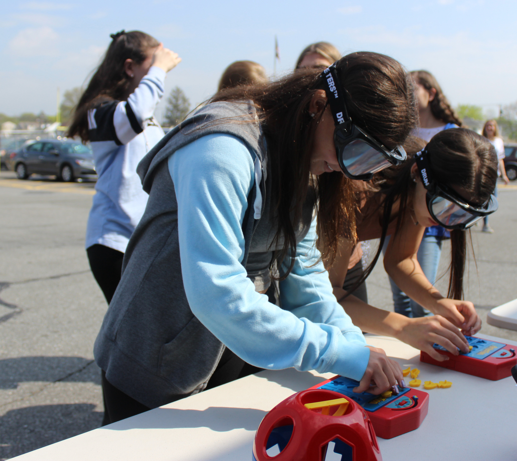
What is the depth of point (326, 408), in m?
0.685
